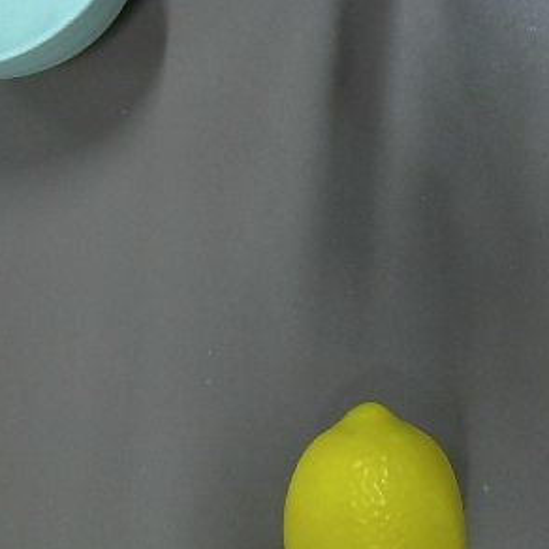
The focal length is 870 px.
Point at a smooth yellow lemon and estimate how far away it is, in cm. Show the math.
Pixel: (371, 517)
Edges: (284, 541), (465, 541)
Apparent size = 465 - 284 = 181 px
Actual size ≈ 6.2 cm
Distance = focal length × actual size / apparent size = 870 × 6.2 / 181 = 29.8 cm
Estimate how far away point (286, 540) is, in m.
0.302
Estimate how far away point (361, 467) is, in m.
0.292
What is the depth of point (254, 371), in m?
0.361
